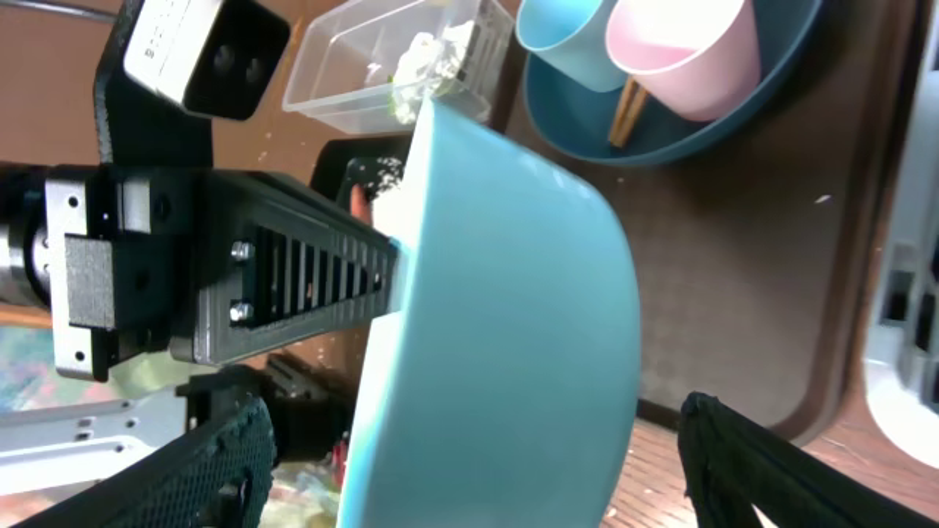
Suppose a tracker confused the two and placed the pale pink cup at pixel (682, 44) at the light blue cup at pixel (496, 404)'s location. In the image, is its error toward the right or left?

Left

If this photo were flipped top to bottom, which half would the pale pink cup at pixel (682, 44) appear in, left or right?

Right

